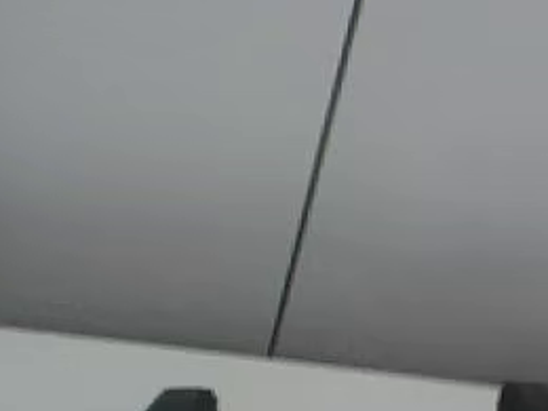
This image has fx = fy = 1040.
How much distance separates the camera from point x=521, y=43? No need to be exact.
48 cm

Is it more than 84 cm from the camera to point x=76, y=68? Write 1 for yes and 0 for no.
0

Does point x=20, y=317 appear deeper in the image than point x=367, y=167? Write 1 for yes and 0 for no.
1

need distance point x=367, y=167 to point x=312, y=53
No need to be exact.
8 cm

